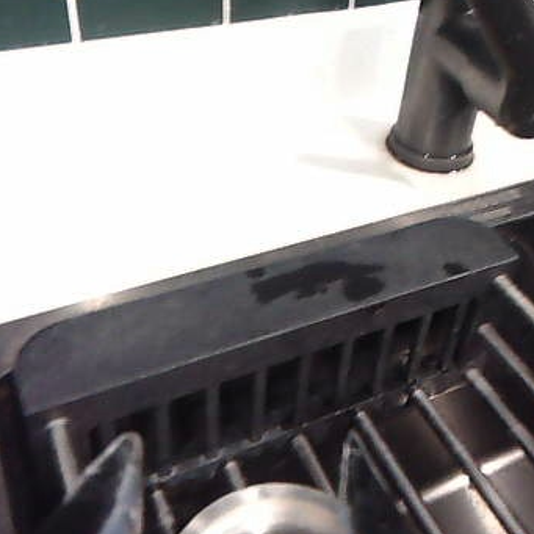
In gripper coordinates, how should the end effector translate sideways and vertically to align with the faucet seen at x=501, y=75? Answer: 8.4 cm to the right; 2.3 cm down.
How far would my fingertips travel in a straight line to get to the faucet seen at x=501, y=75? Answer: 22.5 cm.
